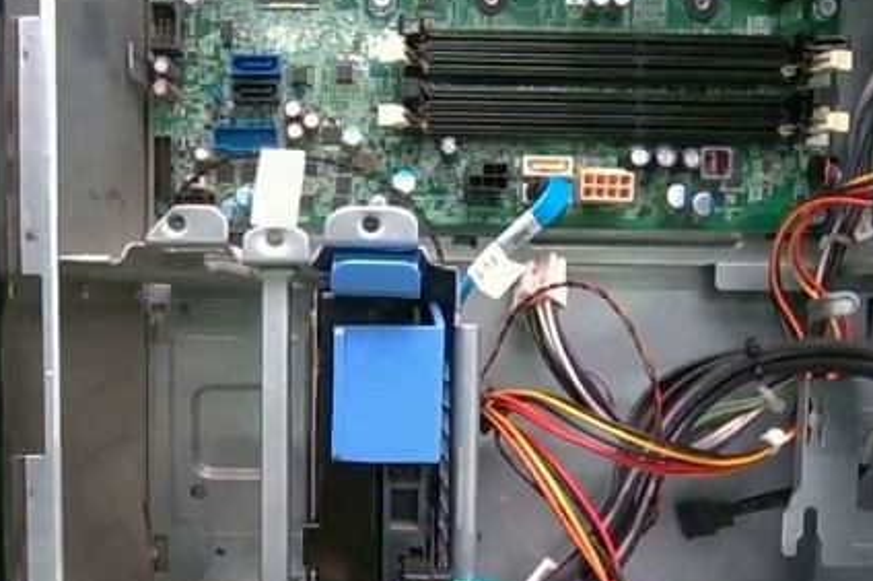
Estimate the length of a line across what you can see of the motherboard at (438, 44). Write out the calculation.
Physical size ≈ 23.3 cm
Endpoints: (149, 44), (836, 44)
Apparent size = 836 - 149 = 687 px
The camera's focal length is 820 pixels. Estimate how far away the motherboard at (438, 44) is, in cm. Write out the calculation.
Distance from the camera = focal length * physical size / apparent size = 820 * 23.3 / 687 = 27.8 cm
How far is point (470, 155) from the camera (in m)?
0.286
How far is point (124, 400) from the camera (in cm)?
27.1
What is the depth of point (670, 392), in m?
0.262
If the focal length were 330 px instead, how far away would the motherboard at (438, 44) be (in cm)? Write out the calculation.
Distance from the camera = focal length * physical size / apparent size = 330 * 23.3 / 687 = 11.2 cm
